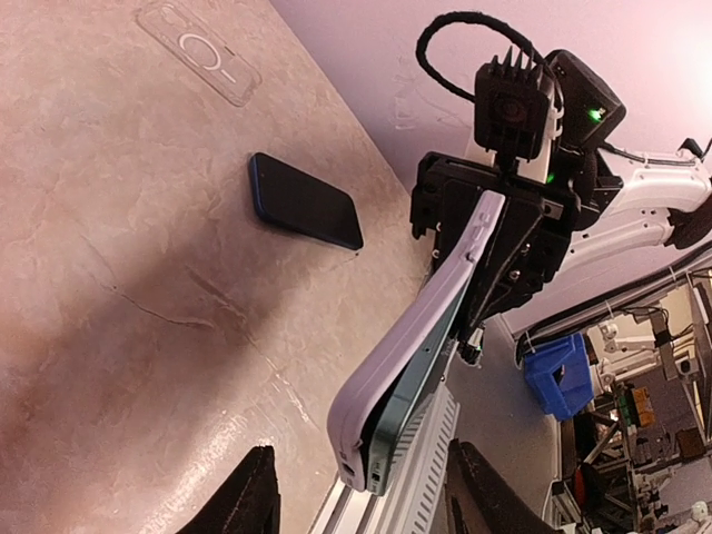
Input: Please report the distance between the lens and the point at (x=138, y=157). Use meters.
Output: approx. 0.244 m
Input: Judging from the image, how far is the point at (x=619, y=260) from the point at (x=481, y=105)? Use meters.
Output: approx. 0.626 m
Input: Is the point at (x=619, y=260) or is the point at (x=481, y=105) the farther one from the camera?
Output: the point at (x=619, y=260)
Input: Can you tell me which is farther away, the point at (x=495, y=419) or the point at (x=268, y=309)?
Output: the point at (x=495, y=419)
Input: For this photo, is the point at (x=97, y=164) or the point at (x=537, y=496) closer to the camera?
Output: the point at (x=97, y=164)
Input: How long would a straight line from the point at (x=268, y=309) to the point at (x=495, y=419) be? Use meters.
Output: approx. 0.401 m
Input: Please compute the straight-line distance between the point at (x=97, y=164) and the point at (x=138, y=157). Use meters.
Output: approx. 0.035 m
